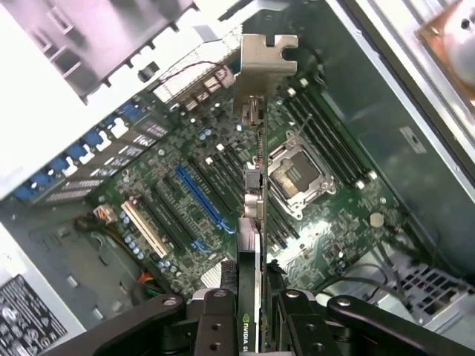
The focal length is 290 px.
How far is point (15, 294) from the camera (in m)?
0.241
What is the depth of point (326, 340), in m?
0.075
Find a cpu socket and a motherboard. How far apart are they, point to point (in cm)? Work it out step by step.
Cpu socket: at (299, 177), depth ≈ 38.2 cm
Motherboard: at (175, 202), depth ≈ 38.4 cm
Difference across the image ≈ 16.5 cm
Depth difference = 38.4 - 38.2 = 0.2 cm
Straight-line distance = √(difference across the image² + depth difference²) = √(16.5² + 0.2²) = 16.5 cm
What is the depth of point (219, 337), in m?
0.078
